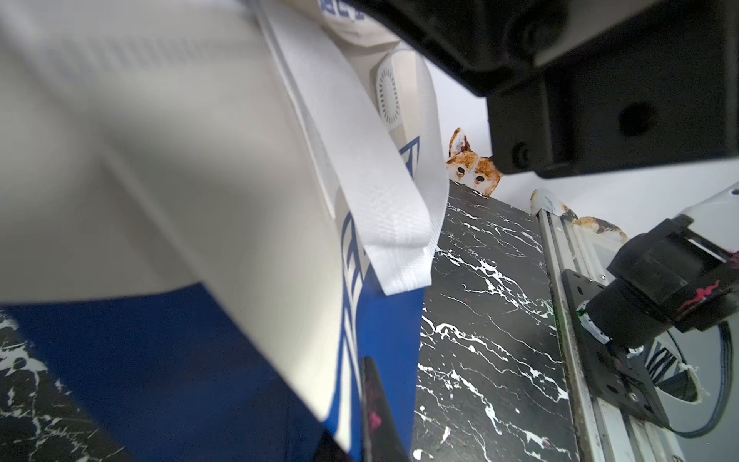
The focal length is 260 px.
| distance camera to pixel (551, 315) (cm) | 35.3 |
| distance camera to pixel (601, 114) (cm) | 5.8 |
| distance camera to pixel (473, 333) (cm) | 30.2 |
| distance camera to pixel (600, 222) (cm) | 55.6 |
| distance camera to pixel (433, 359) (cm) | 26.6 |
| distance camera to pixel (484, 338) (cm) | 29.9 |
